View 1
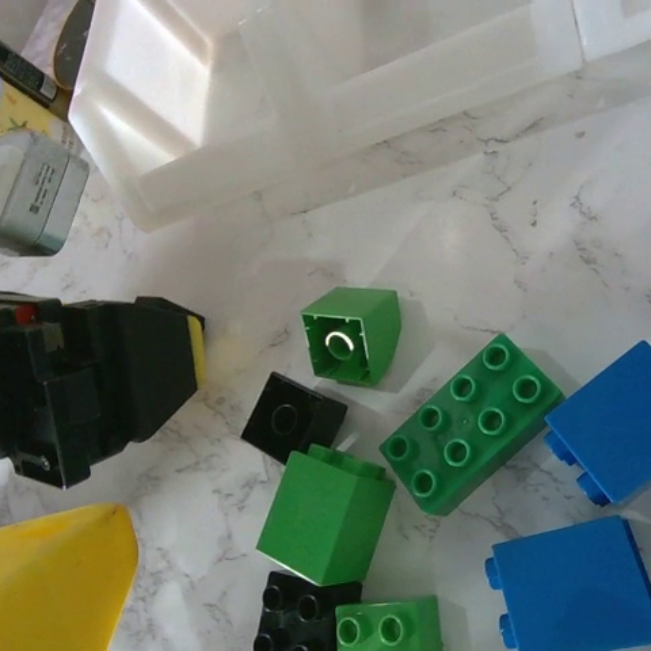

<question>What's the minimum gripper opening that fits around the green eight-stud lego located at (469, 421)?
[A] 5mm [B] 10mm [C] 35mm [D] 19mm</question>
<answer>C</answer>
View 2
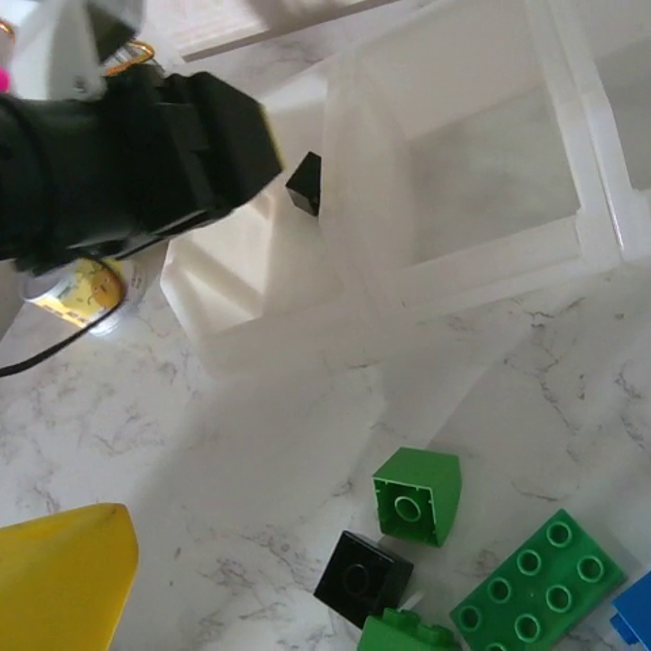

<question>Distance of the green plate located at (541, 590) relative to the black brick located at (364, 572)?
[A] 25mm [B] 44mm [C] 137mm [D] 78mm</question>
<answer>D</answer>
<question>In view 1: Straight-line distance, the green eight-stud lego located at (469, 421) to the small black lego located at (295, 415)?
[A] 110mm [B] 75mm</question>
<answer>B</answer>
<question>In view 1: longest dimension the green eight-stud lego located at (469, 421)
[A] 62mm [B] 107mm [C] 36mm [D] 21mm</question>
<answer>A</answer>
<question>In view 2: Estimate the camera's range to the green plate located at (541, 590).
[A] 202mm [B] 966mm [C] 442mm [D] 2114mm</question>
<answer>A</answer>
